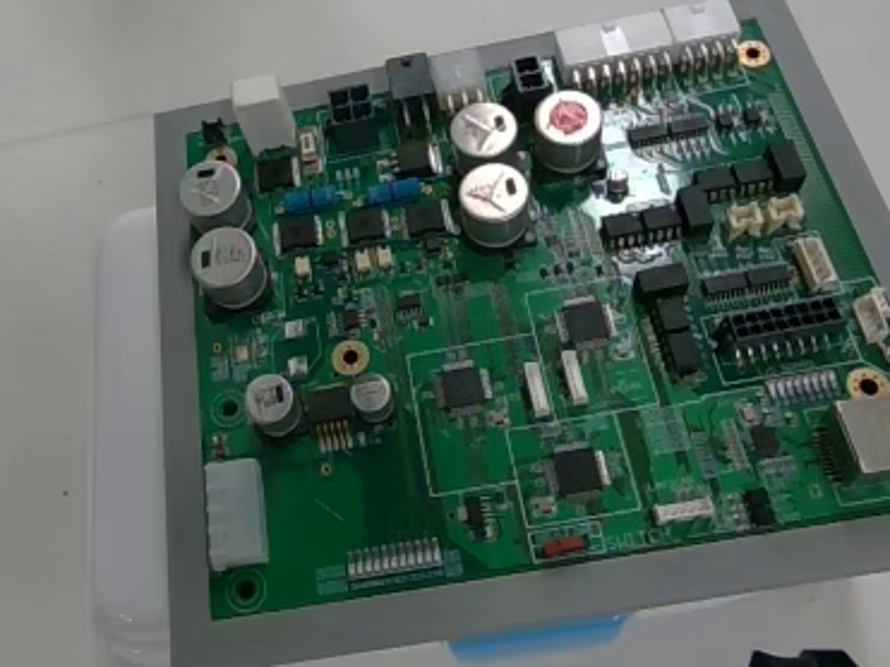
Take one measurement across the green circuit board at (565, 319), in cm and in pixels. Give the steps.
Physical span ≈ 17.1 cm
Opposite edges: (199, 372), (871, 276)
Span in the image = √((871 − 199)² + (372 − 276)²) = 679 px
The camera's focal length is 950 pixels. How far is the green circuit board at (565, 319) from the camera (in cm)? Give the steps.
Distance from the camera = focal length × physical span / span in the image = 950 × 17.1 / 679 = 23.9 cm
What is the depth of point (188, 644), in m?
0.218
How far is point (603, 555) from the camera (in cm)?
21.2
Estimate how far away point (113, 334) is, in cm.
28.9
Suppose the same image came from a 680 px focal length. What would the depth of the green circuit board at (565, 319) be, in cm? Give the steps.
Distance from the camera = focal length × physical span / span in the image = 680 × 17.1 / 679 = 17.1 cm
